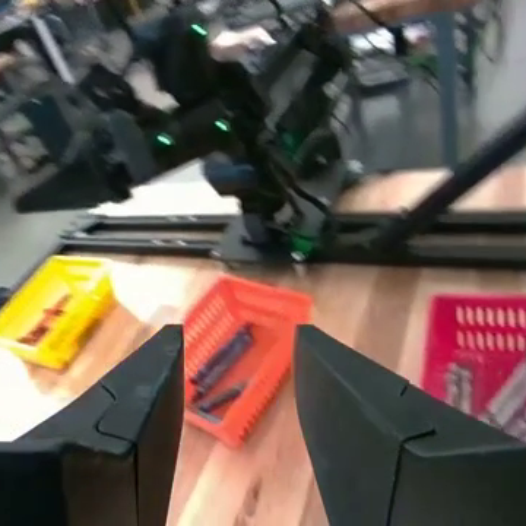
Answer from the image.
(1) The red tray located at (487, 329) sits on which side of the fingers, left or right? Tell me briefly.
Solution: Hmm, right.
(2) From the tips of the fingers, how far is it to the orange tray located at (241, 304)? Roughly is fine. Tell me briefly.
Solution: I'd put it at 39 cm.
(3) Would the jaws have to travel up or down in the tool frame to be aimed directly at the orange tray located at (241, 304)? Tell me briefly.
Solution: It's down.
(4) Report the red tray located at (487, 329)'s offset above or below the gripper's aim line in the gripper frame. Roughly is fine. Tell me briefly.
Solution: The gripper should go 12 cm down.
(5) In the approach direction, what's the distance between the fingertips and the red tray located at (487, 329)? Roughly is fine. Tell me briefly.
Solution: Approx. 24 cm.
